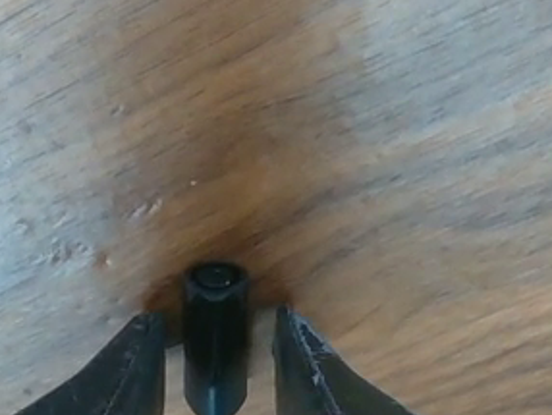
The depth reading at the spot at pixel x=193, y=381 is 14.7 centimeters.
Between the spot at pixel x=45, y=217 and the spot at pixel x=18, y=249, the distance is 0.9 centimeters.
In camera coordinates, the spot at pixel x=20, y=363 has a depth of 15.1 centimeters.
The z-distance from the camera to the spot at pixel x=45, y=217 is 13.6 centimeters.
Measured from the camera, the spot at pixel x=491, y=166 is 13.8 centimeters away.
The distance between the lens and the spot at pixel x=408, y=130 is 13.4 centimeters.
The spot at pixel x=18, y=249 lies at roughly 13.9 centimeters from the camera.
